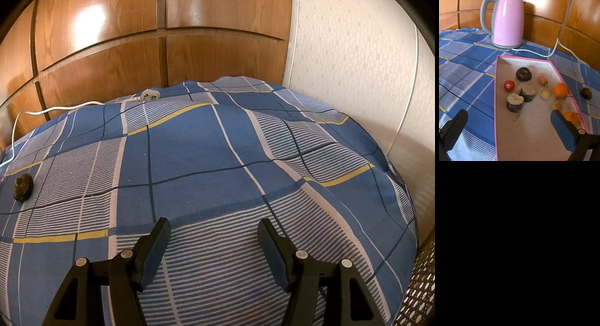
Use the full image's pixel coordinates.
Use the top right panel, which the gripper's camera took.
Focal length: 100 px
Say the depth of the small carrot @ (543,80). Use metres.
Roughly 0.258m.
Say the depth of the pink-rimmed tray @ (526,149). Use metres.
Roughly 0.139m.
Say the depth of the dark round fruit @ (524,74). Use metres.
Roughly 0.255m.
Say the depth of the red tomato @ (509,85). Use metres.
Roughly 0.219m.
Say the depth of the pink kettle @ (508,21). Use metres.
Roughly 0.336m.
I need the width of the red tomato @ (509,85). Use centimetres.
2.5cm
